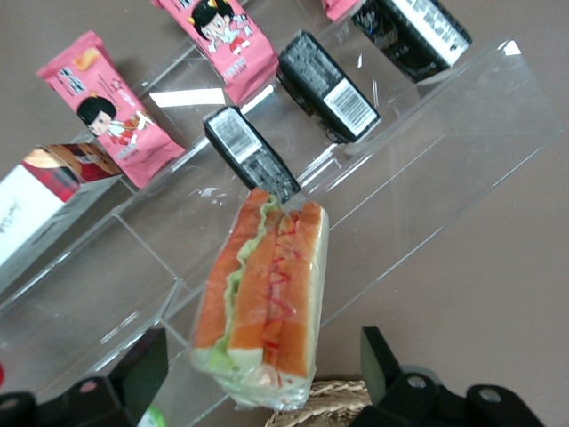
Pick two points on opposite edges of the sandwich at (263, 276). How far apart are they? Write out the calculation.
Real size ≈ 10.8 cm
Endpoints: (247, 406), (273, 199)
Size in pixels = sqrt((273 - 247)^2 + (406 - 199)^2) = 209 px
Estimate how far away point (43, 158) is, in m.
0.241
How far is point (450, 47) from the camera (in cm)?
21.8
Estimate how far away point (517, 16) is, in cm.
35.6
